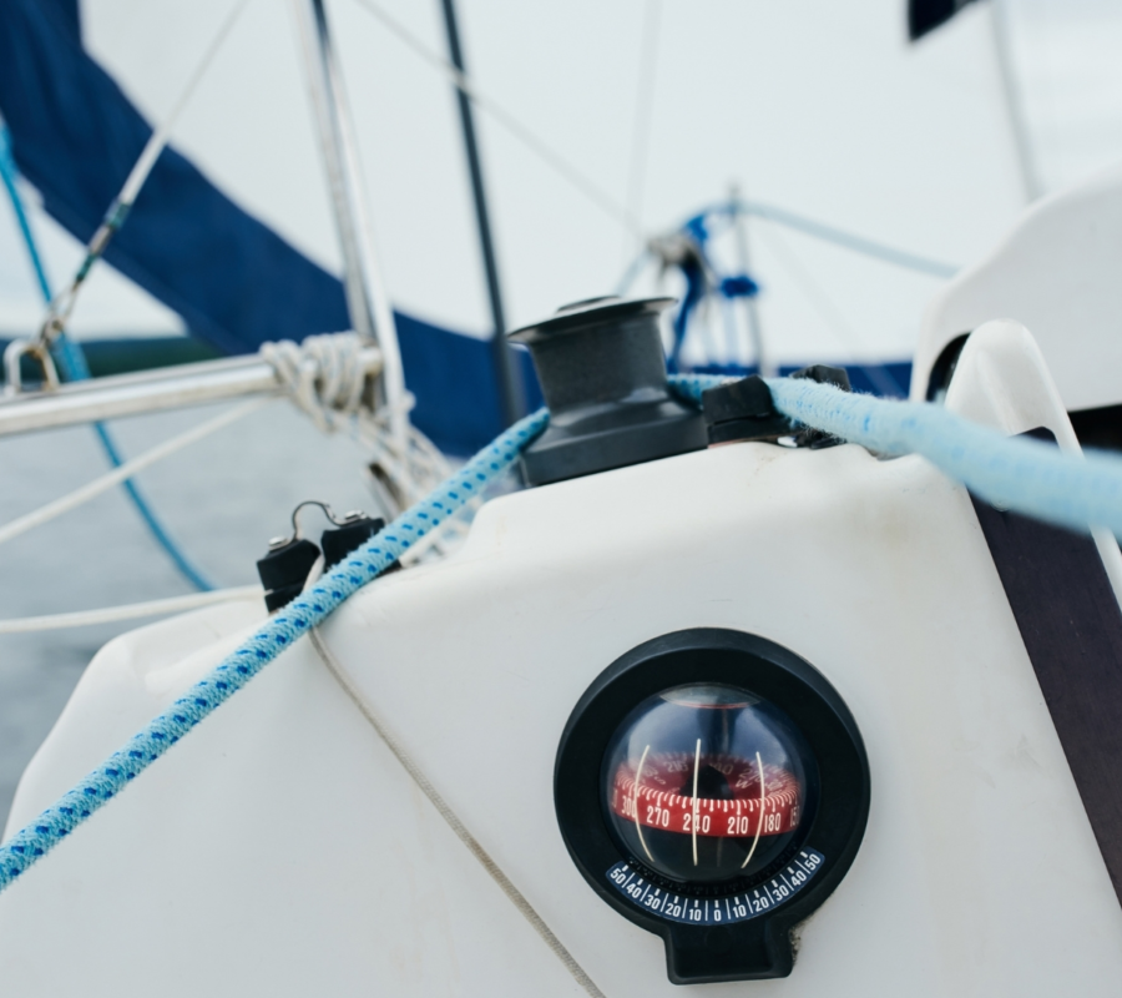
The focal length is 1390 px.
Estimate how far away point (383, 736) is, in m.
0.572
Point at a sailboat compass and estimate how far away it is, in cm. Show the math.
Location: (712, 796)
Endpoints: (687, 631), (742, 978)
Size in the image = √((742 − 687)² + (978 − 631)²) = 351 px
True size ≈ 13.4 cm
Distance = focal length × true size ÷ size in the image = 1390 × 13.4 ÷ 351 = 53.1 cm
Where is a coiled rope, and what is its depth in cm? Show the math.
Location: (321, 376)
Endpoints: (282, 339), (358, 409)
Size in the image = √((358 − 282)² + (409 − 339)²) = 103 px
True size ≈ 7.5 cm
Distance = focal length × true size ÷ size in the image = 1390 × 7.5 ÷ 103 = 101.2 cm
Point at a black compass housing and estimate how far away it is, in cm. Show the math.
Location: (798, 862)
Endpoints: (693, 630), (741, 979)
Size in the image = √((741 − 693)² + (979 − 630)²) = 352 px
True size ≈ 13.5 cm
Distance = focal length × true size ÷ size in the image = 1390 × 13.5 ÷ 352 = 53.3 cm
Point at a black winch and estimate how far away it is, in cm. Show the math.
Location: (605, 389)
Endpoints: (600, 300), (607, 469)
Size in the image = √((607 − 600)² + (469 − 300)²) = 169 px
True size ≈ 7.7 cm
Distance = focal length × true size ÷ size in the image = 1390 × 7.7 ÷ 169 = 63.3 cm
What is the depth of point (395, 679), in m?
0.573
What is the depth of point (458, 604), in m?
0.568
